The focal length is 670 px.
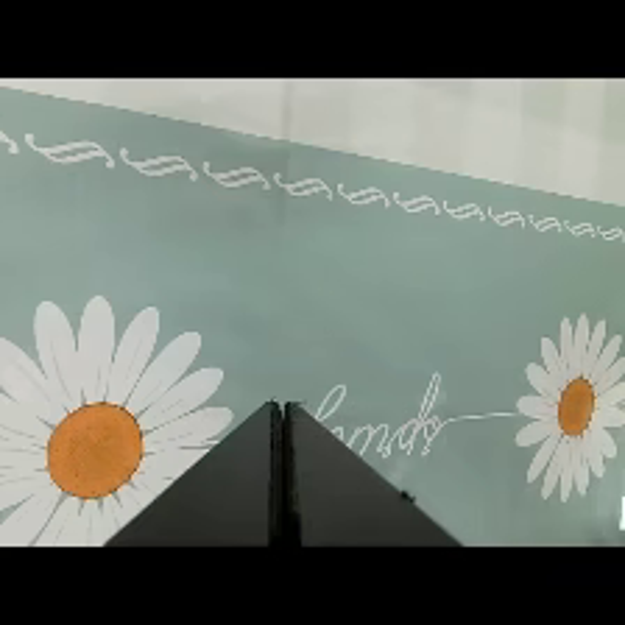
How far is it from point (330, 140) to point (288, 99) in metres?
0.03

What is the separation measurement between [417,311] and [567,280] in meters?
0.13

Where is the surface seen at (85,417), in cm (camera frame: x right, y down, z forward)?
(-7.9, 3.6, 25.7)

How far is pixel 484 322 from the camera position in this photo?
0.38 metres

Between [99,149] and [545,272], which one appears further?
[545,272]

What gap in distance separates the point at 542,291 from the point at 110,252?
262 millimetres

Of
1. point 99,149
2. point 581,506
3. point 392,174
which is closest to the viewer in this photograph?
point 99,149

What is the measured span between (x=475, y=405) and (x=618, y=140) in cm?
20.3

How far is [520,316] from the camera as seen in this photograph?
391 mm

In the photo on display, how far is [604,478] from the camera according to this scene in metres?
0.45

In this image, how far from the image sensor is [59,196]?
0.807 feet

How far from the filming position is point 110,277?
0.26m

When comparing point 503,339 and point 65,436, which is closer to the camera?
point 65,436

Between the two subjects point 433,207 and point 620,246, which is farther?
point 620,246

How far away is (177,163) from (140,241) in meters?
0.04

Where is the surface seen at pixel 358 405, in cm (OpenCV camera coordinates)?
(3.3, 4.1, 33.0)

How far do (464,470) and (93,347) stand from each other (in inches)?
8.73

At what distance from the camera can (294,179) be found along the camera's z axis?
300 millimetres

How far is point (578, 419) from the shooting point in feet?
1.41

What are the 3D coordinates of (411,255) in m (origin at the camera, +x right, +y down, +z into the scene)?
(0.061, -0.035, 0.342)

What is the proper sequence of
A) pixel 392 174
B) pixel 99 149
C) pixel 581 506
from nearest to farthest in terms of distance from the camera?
pixel 99 149
pixel 392 174
pixel 581 506

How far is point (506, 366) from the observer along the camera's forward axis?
0.39m

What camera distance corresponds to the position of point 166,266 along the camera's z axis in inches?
10.64
